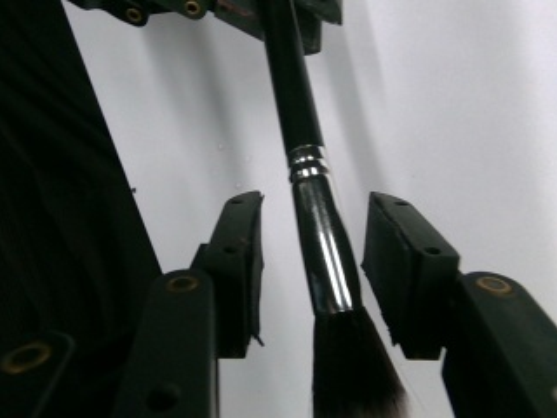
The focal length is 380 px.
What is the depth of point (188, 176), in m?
0.203
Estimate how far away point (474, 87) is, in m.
0.185
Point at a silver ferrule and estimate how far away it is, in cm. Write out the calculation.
Pixel: (331, 272)
Edge pixels: (308, 147), (339, 310)
Size in the image = √((339 − 308)² + (310 − 147)²) = 166 px
Real size ≈ 3.9 cm
Distance = focal length × real size ÷ size in the image = 380 × 3.9 ÷ 166 = 8.9 cm
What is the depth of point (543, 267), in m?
0.197
